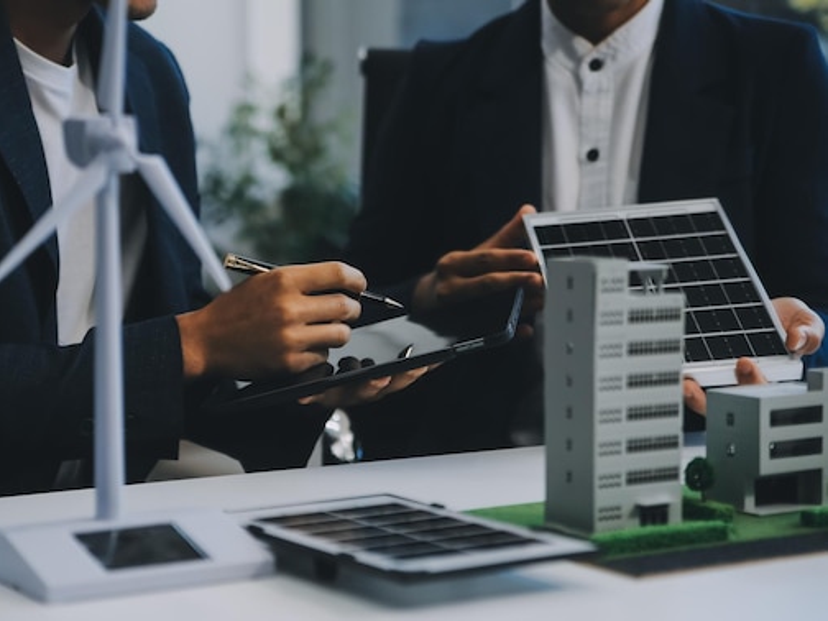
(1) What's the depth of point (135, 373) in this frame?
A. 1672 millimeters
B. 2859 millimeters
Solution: A.
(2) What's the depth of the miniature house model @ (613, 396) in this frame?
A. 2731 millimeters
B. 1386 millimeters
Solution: B.
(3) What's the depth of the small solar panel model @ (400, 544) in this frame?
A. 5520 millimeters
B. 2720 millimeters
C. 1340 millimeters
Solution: C.
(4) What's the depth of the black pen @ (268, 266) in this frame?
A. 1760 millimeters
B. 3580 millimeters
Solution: A.
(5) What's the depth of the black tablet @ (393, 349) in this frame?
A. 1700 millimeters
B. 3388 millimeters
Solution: A.
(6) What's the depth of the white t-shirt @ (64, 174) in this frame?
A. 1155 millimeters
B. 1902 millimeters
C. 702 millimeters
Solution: B.
